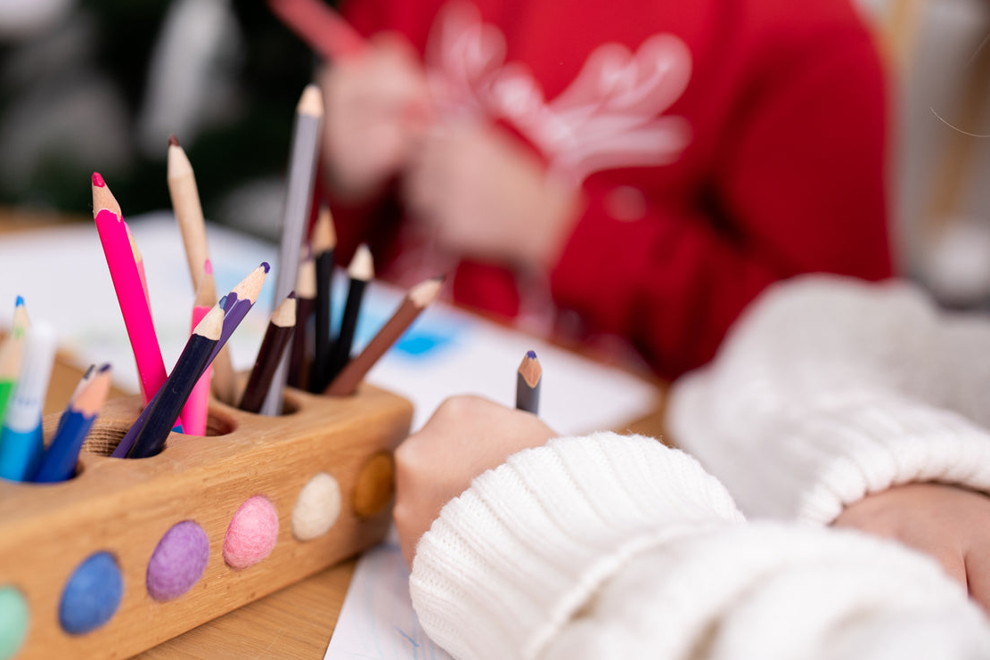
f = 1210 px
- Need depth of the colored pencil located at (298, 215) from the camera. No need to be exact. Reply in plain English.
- Relative to the camera, the colored pencil located at (298, 215) sits at a depth of 0.36 m.
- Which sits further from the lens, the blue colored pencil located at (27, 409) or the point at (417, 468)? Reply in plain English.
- Of the point at (417, 468) and the blue colored pencil located at (27, 409), the one sitting further away is the point at (417, 468).
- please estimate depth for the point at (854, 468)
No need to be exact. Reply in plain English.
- Looking through the camera, the point at (854, 468) is about 0.35 m away.
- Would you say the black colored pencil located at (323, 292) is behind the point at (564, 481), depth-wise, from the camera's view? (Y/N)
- Y
